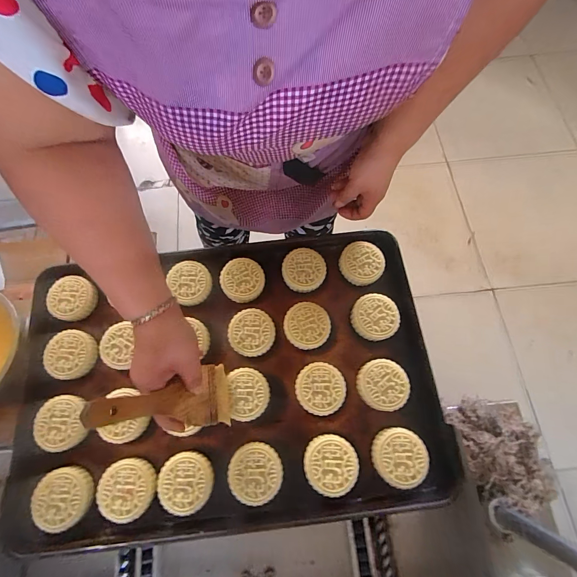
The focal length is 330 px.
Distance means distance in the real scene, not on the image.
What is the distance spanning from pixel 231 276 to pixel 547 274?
4.730 ft

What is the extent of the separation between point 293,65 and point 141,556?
0.593 meters

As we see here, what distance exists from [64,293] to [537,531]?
71.2 centimetres

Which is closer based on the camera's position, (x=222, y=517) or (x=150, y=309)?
(x=150, y=309)

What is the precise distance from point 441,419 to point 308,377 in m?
0.195

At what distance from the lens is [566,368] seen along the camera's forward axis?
1206 millimetres

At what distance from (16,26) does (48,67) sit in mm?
25

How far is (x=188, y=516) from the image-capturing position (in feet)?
1.453

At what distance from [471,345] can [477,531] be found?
1.052 metres

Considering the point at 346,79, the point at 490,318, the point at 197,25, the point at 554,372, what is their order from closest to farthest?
1. the point at 197,25
2. the point at 346,79
3. the point at 554,372
4. the point at 490,318

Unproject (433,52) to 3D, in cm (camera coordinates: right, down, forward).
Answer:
(10.3, -16.8, 23.0)

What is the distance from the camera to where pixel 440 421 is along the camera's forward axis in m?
0.488

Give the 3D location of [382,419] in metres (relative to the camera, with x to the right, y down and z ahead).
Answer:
(0.136, 0.191, 0.503)

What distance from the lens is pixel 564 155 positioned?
1631 mm

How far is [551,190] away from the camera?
62.72 inches

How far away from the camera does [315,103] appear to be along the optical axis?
0.250 m

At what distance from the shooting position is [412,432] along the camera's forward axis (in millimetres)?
480

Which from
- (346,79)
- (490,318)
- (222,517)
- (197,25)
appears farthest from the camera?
(490,318)

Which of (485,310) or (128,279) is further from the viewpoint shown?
(485,310)

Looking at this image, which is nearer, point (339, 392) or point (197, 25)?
point (197, 25)

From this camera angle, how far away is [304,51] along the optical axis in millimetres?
208

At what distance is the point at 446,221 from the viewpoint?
137.4cm

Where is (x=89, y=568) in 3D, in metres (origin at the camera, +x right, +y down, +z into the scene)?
(-0.280, 0.391, 0.465)
